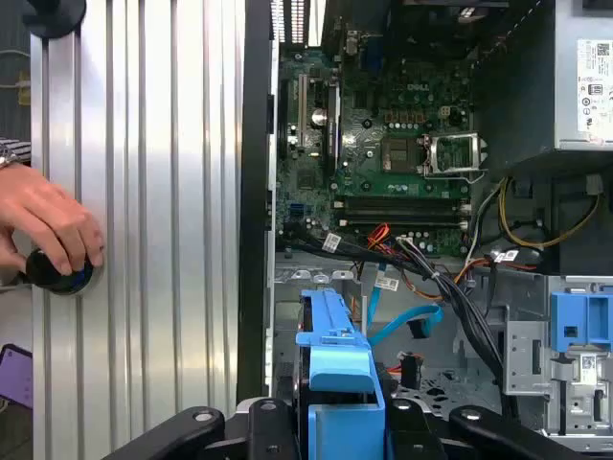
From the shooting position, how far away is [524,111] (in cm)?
36.2

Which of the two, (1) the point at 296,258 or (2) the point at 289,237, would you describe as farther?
(1) the point at 296,258

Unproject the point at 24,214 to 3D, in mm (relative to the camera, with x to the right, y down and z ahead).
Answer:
(-296, -21, 398)

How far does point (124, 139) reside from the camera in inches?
18.42

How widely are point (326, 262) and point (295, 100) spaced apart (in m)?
0.196

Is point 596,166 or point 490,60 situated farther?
point 490,60

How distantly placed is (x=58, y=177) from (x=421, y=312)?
45.0 cm

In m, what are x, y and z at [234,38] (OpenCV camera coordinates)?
(-0.088, -0.247, 0.477)

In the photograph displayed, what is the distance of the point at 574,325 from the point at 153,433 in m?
0.326

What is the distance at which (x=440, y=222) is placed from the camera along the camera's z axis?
17.44 inches

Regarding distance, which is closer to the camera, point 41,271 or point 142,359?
point 41,271

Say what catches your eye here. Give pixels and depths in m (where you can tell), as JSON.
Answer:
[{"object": "blue carrier", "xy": [337, 359], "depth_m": 0.110}, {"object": "light blue flat cable", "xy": [405, 316]}, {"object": "black knob", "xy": [57, 268], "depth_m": 0.403}]

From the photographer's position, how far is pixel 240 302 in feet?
0.958

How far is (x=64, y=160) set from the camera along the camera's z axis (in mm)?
465

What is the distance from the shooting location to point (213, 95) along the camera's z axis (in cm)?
47.2

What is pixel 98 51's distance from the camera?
469mm

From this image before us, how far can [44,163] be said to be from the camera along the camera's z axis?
46.6cm

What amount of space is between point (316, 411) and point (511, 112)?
0.389 metres
